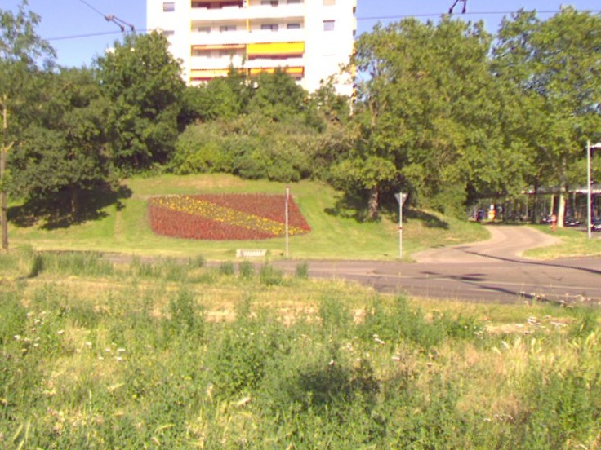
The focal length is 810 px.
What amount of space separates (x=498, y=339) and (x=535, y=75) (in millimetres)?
68532

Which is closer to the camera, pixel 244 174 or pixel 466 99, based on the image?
pixel 244 174

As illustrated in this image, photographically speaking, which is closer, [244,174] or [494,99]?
[244,174]

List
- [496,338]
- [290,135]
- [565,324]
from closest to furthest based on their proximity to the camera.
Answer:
[496,338] < [565,324] < [290,135]

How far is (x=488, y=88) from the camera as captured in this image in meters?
73.3

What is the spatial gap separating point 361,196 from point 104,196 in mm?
16345

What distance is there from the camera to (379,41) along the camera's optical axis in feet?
155

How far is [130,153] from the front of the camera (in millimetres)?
51980

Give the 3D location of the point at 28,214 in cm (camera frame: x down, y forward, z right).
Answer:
(-60, 4905, -1693)

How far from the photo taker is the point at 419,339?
8.89 meters

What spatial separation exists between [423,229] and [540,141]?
90.4ft

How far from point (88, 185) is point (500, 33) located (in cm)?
4596

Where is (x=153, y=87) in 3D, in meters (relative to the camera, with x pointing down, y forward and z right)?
(-8.47, 50.52, -9.31)

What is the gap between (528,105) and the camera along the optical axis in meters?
73.6

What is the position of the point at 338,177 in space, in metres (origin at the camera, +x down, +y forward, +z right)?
(-2.58, 45.51, 1.97)

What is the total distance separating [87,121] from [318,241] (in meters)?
14.1

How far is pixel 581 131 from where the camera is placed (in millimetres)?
70974

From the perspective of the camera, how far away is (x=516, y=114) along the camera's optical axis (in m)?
72.8

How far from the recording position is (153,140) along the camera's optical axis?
169ft

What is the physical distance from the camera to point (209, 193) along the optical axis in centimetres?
5128

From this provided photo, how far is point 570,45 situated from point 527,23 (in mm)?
4076

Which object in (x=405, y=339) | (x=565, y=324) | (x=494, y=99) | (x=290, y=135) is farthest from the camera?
(x=494, y=99)
